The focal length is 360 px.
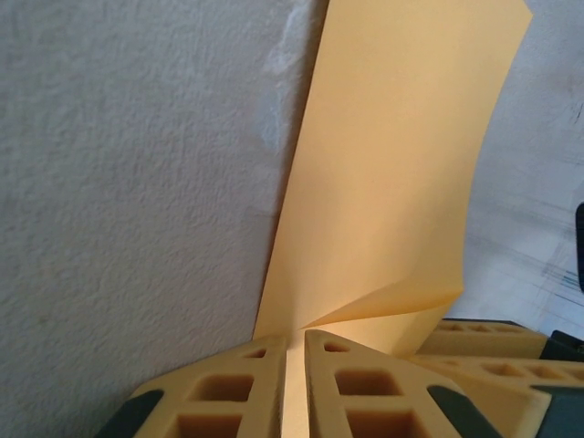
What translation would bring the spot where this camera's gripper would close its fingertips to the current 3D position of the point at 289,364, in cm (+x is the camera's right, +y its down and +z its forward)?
(0.0, 0.7, 0.5)

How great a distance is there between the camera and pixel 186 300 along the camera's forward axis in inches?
2.65

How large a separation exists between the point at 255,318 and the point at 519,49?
0.133 m

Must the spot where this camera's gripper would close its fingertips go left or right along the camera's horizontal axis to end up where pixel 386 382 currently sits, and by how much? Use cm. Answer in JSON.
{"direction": "right", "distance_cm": 1.9}

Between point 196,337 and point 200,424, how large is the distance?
0.017 m

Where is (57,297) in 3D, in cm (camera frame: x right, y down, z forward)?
(-3.3, 1.2, 5.1)

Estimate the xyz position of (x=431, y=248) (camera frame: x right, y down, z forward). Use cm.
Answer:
(5.5, 1.2, 13.6)

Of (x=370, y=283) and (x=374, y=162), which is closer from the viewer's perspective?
(x=374, y=162)

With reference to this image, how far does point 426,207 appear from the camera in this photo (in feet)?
0.397

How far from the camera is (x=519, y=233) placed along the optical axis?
0.233 meters

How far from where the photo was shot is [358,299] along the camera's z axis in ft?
0.367

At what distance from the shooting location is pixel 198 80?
5.4cm

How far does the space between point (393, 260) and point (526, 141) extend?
11.3 centimetres

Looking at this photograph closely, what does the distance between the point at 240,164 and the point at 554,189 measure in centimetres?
28.4

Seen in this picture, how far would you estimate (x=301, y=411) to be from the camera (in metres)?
0.113

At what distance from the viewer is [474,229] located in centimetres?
16.9

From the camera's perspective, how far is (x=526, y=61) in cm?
13.7

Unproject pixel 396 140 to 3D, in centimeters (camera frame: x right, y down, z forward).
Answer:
(2.9, -2.1, 9.5)

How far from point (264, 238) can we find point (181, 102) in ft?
0.108

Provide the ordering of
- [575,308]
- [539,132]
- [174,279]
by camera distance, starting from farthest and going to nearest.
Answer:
[575,308] → [539,132] → [174,279]

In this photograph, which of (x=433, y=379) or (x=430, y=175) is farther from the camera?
(x=430, y=175)

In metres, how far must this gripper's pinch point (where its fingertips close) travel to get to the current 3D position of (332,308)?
0.017

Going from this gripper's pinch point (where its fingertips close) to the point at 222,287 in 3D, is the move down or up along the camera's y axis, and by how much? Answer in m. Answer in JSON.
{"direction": "up", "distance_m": 0.020}

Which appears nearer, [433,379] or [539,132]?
[433,379]

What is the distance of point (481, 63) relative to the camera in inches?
4.43

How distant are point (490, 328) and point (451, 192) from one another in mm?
62

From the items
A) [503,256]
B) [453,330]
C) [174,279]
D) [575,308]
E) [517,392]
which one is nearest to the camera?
[174,279]
